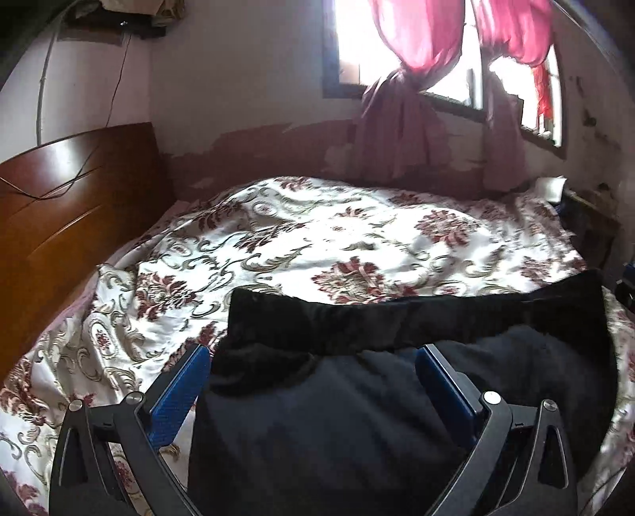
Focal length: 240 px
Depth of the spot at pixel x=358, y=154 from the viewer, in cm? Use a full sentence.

The camera sees the spot at pixel x=358, y=154 at a depth of 110.4 cm.

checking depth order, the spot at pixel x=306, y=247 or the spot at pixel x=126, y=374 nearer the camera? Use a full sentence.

Between the spot at pixel x=306, y=247 and the spot at pixel x=126, y=374, the one that comes first in depth is the spot at pixel x=126, y=374.

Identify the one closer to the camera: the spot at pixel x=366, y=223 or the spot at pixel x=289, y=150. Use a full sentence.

The spot at pixel x=366, y=223 and the spot at pixel x=289, y=150 differ in depth, and the closer of them is the spot at pixel x=366, y=223.

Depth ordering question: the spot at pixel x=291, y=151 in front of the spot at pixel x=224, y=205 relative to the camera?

No

